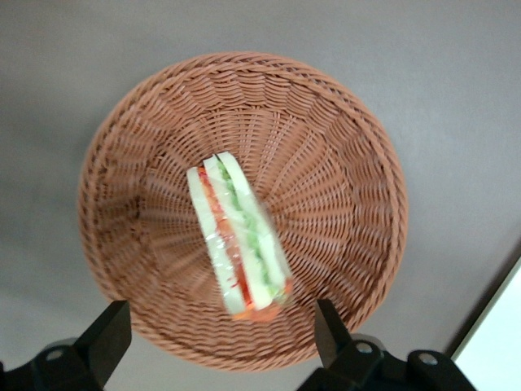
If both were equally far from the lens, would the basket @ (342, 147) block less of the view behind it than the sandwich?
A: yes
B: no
B
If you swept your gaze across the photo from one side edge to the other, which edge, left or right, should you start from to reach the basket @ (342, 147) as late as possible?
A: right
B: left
B
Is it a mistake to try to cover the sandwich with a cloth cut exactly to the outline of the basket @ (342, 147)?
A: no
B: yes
A
